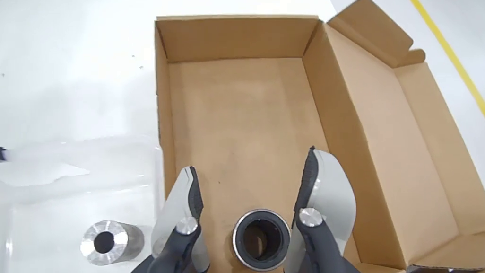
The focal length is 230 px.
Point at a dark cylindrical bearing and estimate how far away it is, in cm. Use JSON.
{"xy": [261, 234], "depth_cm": 24.1}
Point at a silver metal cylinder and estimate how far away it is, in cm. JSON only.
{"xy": [108, 242], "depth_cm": 19.5}
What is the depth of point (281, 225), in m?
0.196
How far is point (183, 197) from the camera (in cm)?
10.3
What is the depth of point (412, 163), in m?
0.294
